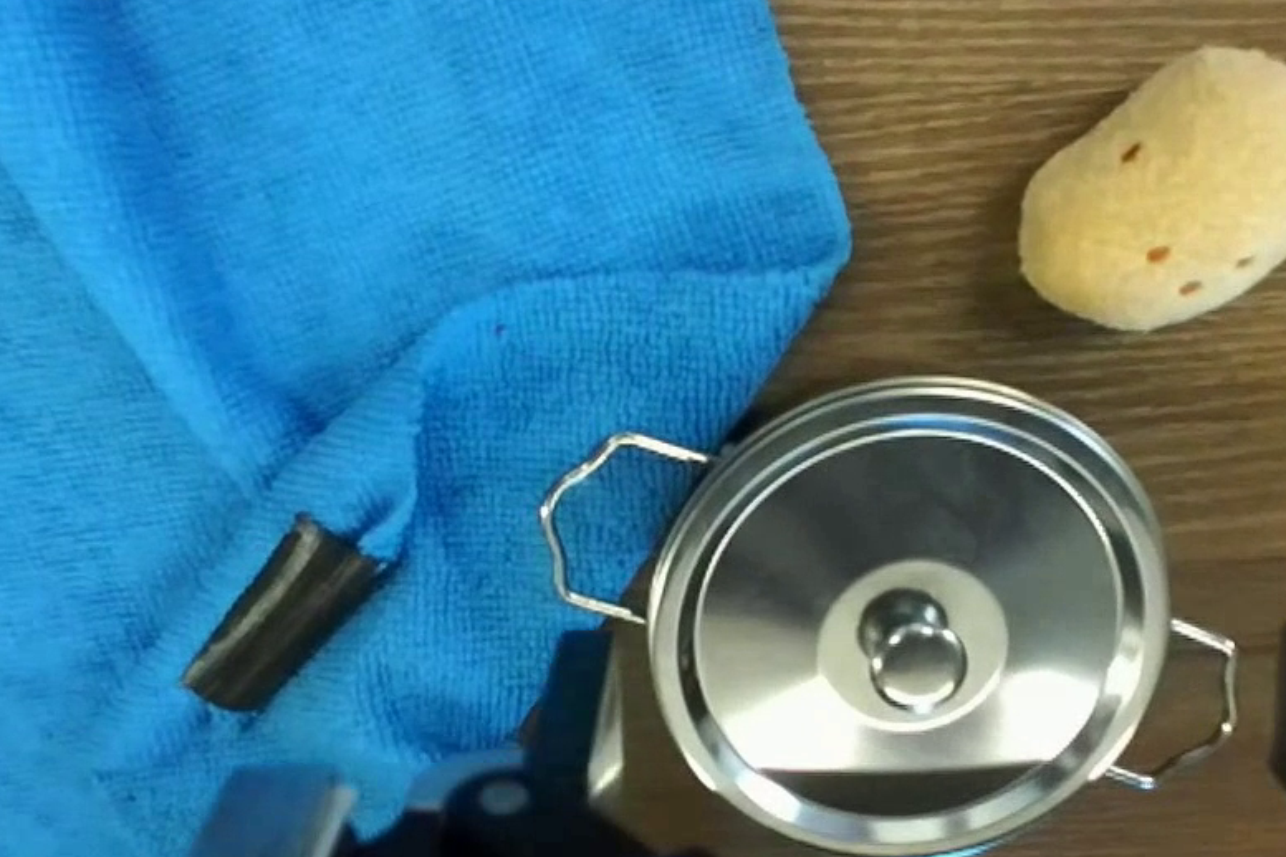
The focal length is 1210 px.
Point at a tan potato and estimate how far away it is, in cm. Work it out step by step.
Pixel: (1187, 191)
Opposite edges: (1115, 107), (1258, 283)
Span in the image = √((1258 − 1115)² + (283 − 107)²) = 227 px
True span ≈ 3.9 cm
Depth = focal length × true span ÷ span in the image = 1210 × 3.9 ÷ 227 = 20.8 cm
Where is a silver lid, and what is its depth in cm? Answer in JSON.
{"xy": [914, 488], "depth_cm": 22.6}
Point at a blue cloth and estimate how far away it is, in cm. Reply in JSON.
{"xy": [318, 306], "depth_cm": 23.3}
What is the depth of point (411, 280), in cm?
23.2
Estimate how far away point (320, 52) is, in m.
0.216
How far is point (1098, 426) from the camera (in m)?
0.253
